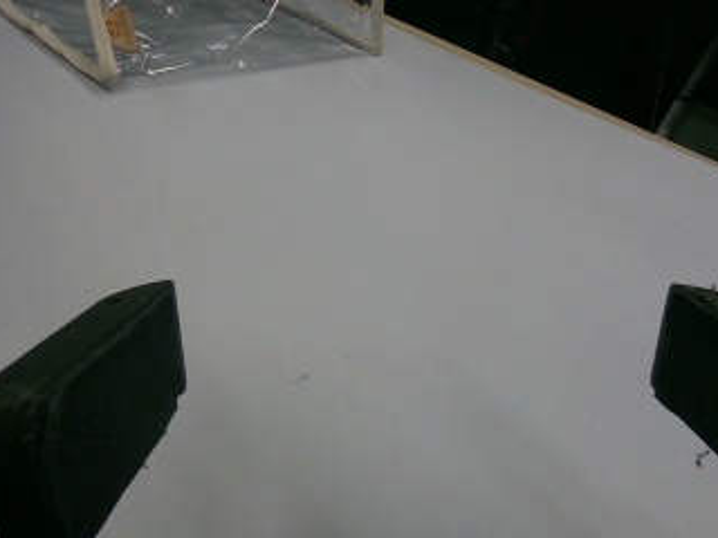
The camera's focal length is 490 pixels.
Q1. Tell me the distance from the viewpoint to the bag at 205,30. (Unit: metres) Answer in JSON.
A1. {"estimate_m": 0.414}

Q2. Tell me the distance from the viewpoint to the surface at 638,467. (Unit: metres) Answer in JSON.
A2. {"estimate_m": 0.162}

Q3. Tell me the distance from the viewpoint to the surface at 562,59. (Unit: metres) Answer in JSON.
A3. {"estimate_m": 1.704}

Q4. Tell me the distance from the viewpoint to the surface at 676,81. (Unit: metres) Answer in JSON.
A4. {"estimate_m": 1.466}

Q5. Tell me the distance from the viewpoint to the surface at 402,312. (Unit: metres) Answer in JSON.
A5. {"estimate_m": 0.202}

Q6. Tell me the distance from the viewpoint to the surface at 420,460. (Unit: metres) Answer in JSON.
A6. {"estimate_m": 0.153}

